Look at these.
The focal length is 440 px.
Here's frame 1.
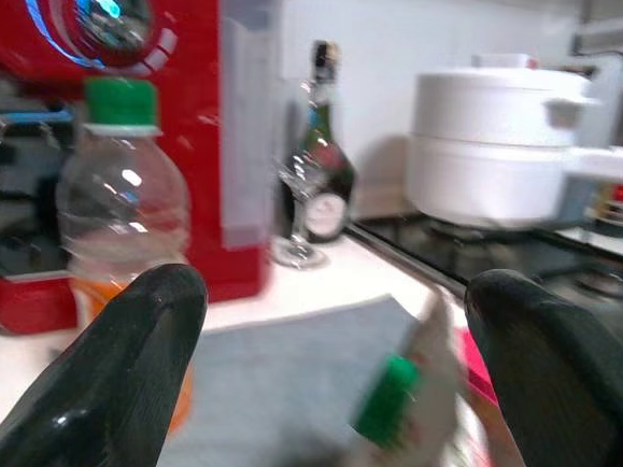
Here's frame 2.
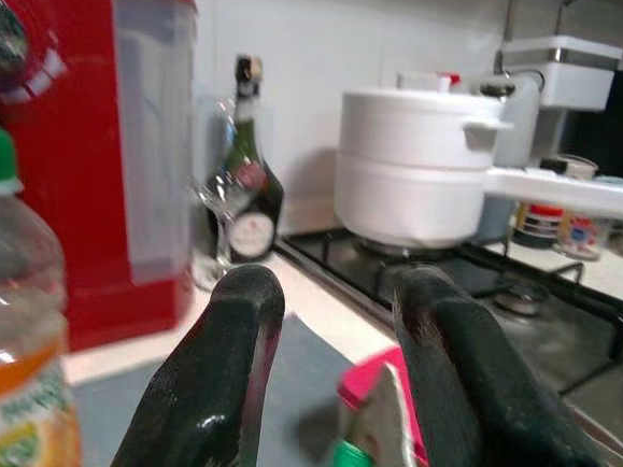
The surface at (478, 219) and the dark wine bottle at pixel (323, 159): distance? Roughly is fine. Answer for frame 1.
approximately 18cm

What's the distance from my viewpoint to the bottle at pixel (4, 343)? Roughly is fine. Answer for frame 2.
approximately 17cm

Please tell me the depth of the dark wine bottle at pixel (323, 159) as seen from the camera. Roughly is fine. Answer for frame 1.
approximately 50cm

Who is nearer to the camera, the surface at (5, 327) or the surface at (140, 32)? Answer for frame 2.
the surface at (5, 327)

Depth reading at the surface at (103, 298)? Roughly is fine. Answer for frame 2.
approximately 34cm

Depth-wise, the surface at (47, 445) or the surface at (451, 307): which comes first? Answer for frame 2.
the surface at (451, 307)

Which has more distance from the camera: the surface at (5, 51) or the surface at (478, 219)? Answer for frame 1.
the surface at (478, 219)

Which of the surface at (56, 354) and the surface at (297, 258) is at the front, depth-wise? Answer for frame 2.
the surface at (56, 354)

